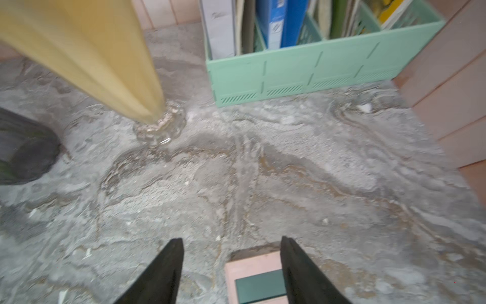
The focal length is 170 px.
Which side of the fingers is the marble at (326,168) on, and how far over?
From here, 141 millimeters to the right.

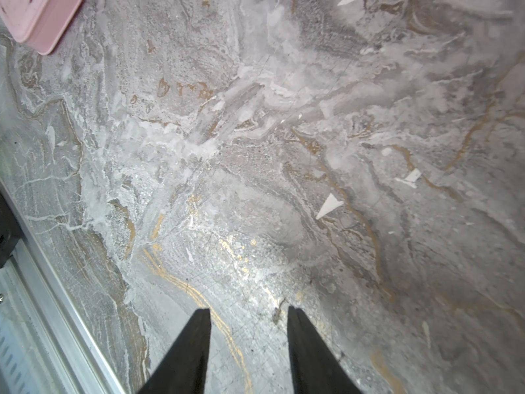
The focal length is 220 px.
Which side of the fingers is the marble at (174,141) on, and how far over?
From here, 67 millimeters to the left.

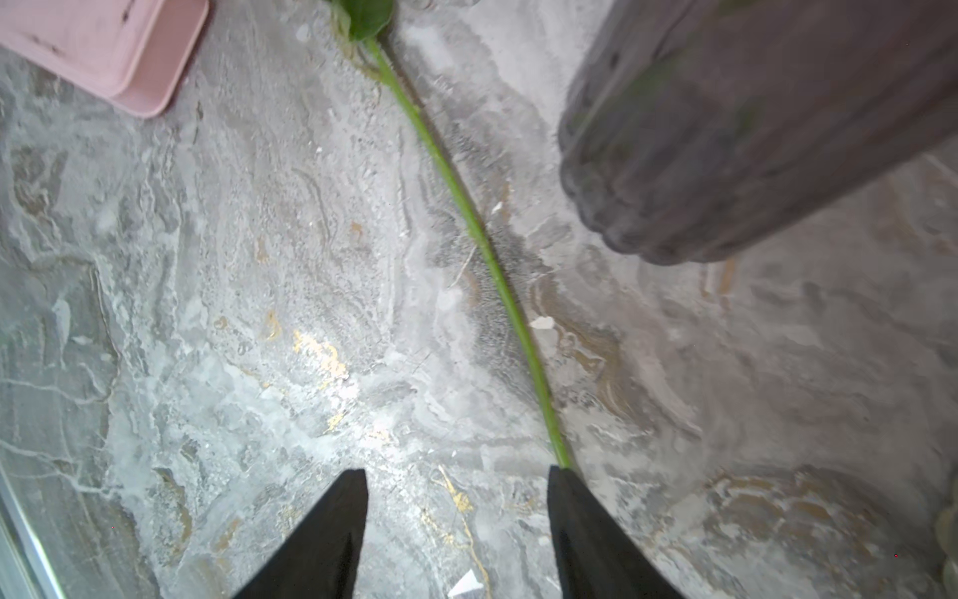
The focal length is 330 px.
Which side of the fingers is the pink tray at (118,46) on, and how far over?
From here, 200 millimeters to the left.

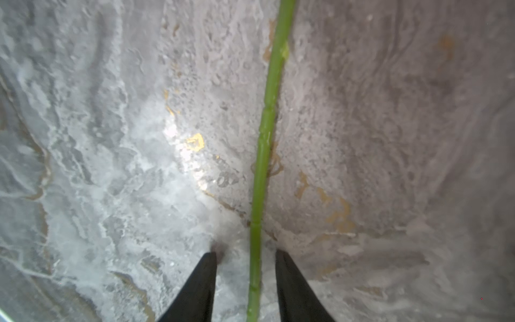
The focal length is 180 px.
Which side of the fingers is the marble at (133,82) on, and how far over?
From here, 49 millimeters to the left.

